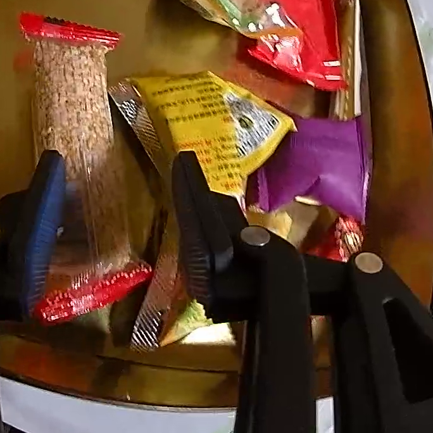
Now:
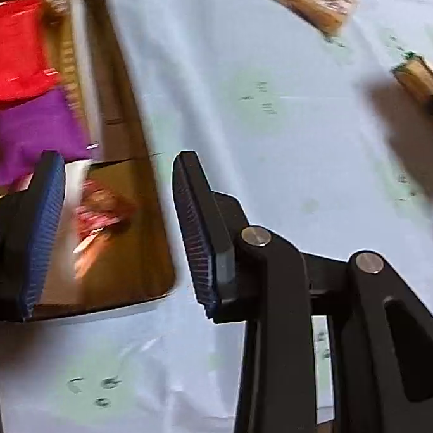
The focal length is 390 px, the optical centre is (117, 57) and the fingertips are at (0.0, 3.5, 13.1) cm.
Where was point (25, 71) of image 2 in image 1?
[316, 51]
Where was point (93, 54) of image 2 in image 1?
[362, 66]
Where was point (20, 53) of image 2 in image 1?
[311, 24]
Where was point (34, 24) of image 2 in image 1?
out of view
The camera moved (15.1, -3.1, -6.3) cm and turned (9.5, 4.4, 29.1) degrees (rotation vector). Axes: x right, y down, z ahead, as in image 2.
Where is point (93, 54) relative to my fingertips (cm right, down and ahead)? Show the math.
Same point in image 1: (362, 66)
Lens distortion: too large to triangulate
Estimated depth ≈ 29.3 cm
Right of the camera = (x - centre x) * depth / focal length = (93 - 117) * 29.3 / 390 = -1.8 cm
Down from the camera = (y - centre y) * depth / focal length = (54 - 57) * 29.3 / 390 = -0.2 cm
From the fingertips = (right, down, depth) - fingertips = (-1.8, -0.2, 29.3) - (0.0, 3.5, 13.1) = (-1.8, -3.7, 16.2) cm
Between the fingers? no
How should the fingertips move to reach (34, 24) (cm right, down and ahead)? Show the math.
Same point in image 1: out of view, so can't triangulate
Estimated depth ≈ 30.0 cm
Right of the camera = (x - centre x) * depth / focal length = (34 - 117) * 30.0 / 390 = -6.4 cm
Down from the camera = (y - centre y) * depth / focal length = (24 - 57) * 30.0 / 390 = -2.5 cm
From the fingertips = (right, down, depth) - fingertips = (-6.4, -2.5, 30.0) - (0.0, 3.5, 13.1) = (-6.4, -6.0, 16.9) cm
Between the fingers? no
